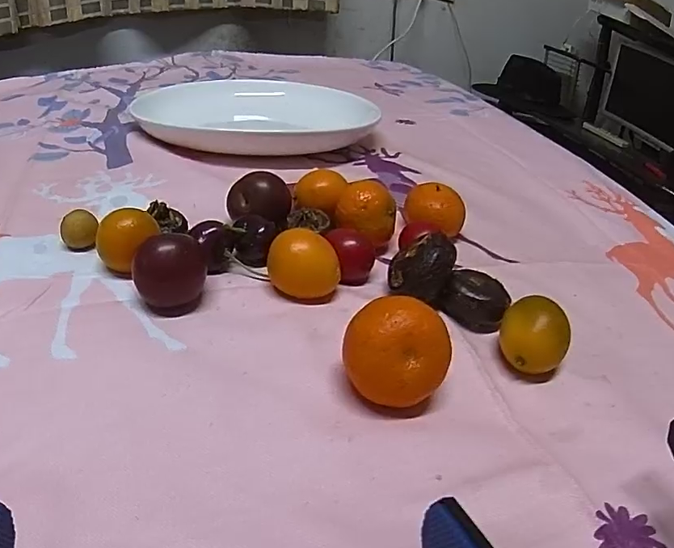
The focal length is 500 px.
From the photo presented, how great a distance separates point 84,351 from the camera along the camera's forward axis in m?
0.20

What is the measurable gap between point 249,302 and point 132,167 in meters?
0.21

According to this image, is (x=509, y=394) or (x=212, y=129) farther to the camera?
(x=212, y=129)

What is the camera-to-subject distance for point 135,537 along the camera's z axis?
0.13m

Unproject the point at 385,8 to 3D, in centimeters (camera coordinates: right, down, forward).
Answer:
(18.5, -78.3, 132.2)

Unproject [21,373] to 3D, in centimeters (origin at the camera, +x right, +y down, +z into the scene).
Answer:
(-13.9, 4.1, 18.5)

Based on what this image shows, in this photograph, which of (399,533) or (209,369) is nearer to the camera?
(399,533)

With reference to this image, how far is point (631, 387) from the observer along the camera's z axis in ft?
0.78

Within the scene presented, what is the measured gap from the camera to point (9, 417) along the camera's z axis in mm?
164

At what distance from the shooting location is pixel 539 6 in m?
1.43

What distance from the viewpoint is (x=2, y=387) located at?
0.18m

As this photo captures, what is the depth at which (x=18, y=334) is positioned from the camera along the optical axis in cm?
20.6

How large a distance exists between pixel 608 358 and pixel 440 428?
13.4cm

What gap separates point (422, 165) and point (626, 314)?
23.8 centimetres

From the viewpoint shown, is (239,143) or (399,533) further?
(239,143)

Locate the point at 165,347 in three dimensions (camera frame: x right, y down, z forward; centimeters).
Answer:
(-7.8, 3.3, 21.5)

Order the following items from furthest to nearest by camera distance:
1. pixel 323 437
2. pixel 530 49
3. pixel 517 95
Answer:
pixel 530 49 > pixel 517 95 > pixel 323 437

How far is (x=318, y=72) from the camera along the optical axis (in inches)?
31.72

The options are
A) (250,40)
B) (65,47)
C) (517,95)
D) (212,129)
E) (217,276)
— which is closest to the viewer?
(217,276)

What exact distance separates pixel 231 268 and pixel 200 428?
0.12 m

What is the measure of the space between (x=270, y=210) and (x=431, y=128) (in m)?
0.35

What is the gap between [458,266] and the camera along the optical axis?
12.57 inches

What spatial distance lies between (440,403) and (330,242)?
109mm
